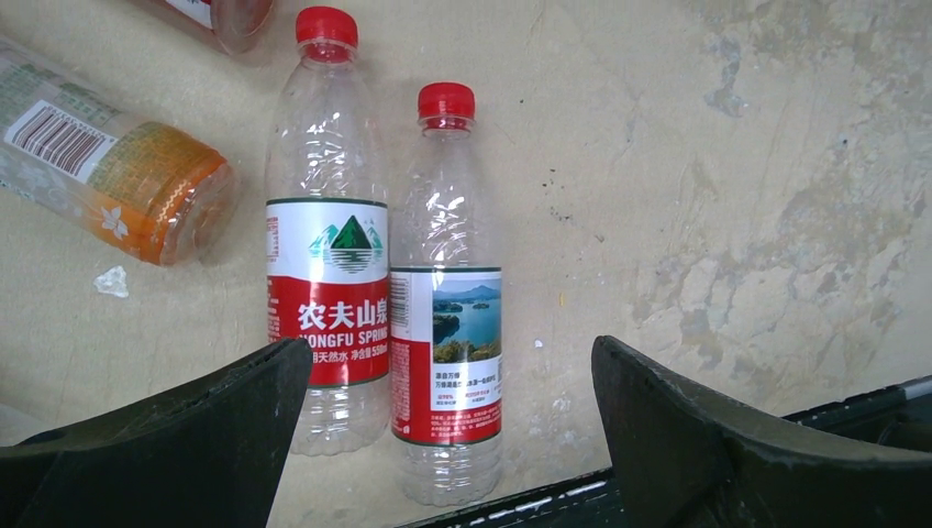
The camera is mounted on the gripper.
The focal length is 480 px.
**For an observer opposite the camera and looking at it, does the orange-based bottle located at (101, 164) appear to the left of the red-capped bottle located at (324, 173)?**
no

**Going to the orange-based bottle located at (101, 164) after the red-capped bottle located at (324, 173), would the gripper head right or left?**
left

